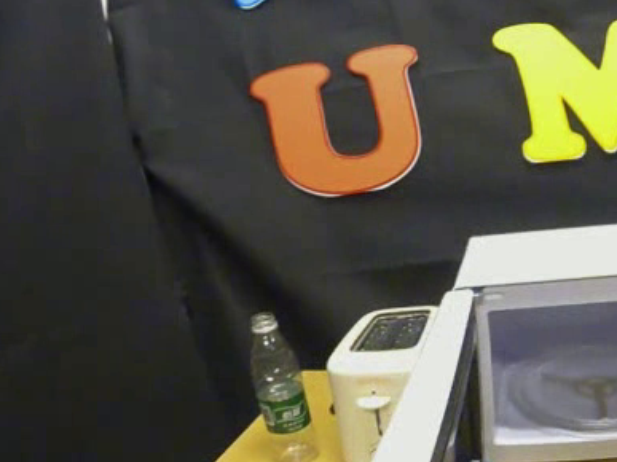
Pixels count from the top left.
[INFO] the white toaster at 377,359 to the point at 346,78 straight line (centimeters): 59
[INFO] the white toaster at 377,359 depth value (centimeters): 53
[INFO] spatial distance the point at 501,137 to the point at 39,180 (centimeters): 79
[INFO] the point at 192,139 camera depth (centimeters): 92
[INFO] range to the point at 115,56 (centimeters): 92
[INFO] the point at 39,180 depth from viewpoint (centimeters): 79
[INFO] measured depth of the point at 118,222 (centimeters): 88
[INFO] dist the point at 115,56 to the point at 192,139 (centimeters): 26
